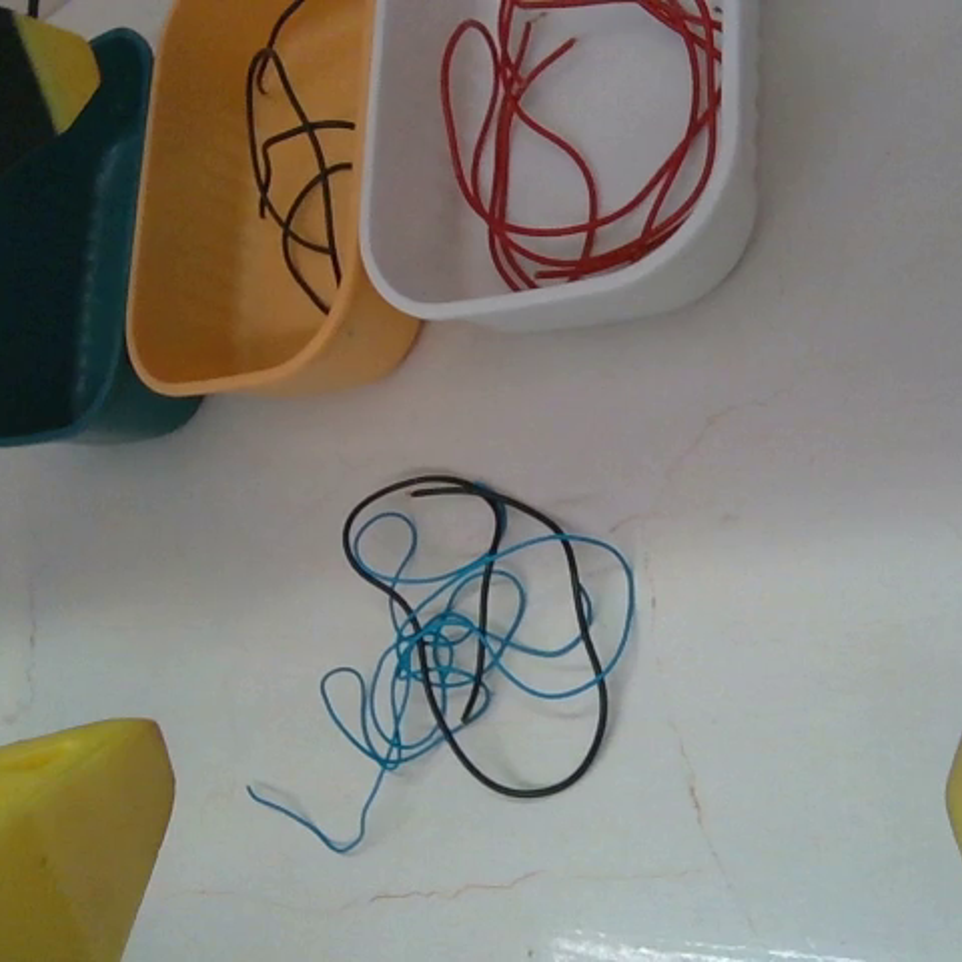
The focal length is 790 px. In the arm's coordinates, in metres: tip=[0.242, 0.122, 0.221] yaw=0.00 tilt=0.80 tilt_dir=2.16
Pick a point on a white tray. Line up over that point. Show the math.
White tray: at (618, 95)
Where the gripper would land: (854, 667)
Gap right in the image ~ -0.084 m
Gap up in the image ~ 0.245 m
Image right, in the arm's axes = (cos(yaw), sin(yaw)) = (cos(0.00), sin(0.00)) = (1.000, 0.000)
Image up, in the arm's axes = (-sin(yaw), cos(yaw)) = (0.000, 1.000)
Move = gap right * image right + gap up * image up = -0.084 * (1.000, 0.000) + 0.245 * (0.000, 1.000) = (-0.084, 0.245) m
Goal = tip + move = (0.242, 0.122) + (-0.084, 0.245) = (0.158, 0.367) m
Length of the move = sqrt((-0.084)**2 + 0.245**2) = 0.259 m
Already lined up (within 0.02 m)? 0.259 >= 0.02, so no
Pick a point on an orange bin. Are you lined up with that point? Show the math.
Orange bin: at (221, 315)
Where the gripper would land: (854, 667)
Gap right in the image ~ -0.329 m
Gap up in the image ~ 0.186 m
Image right, in the arm's axes = (cos(yaw), sin(yaw)) = (cos(0.00), sin(0.00)) = (1.000, 0.000)
Image up, in the arm's axes = (-sin(yaw), cos(yaw)) = (0.000, 1.000)
Move = gap right * image right + gap up * image up = -0.329 * (1.000, 0.000) + 0.186 * (0.000, 1.000) = (-0.329, 0.186) m
Goal = tip + move = (0.242, 0.122) + (-0.329, 0.186) = (-0.087, 0.308) m
Length of the move = sqrt((-0.329)**2 + 0.186**2) = 0.378 m
Lined up (within 0.02 m)? 0.378 >= 0.02, so no
